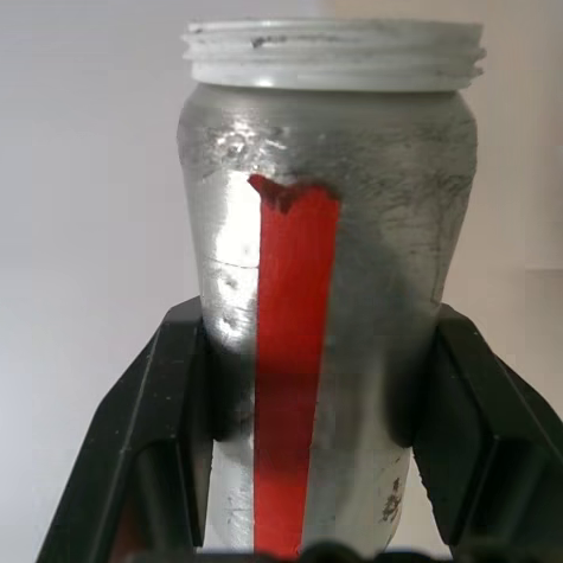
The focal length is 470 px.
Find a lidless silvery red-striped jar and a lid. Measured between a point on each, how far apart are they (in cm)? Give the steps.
Lidless silvery red-striped jar: at (326, 130), depth ~ 5.5 cm
Lid: at (311, 53), depth ~ 5.5 cm
Gap in the image plane ~ 0.9 cm
Depth gap = 5.5 - 5.5 = 0.0 cm
Straight-line distance = sqrt(gap in the image plane**2 + depth gap**2) = sqrt(0.9**2 + 0.0**2) = 0.9 cm
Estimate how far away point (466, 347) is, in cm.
7.3
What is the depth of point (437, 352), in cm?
7.5
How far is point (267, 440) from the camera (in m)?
0.075
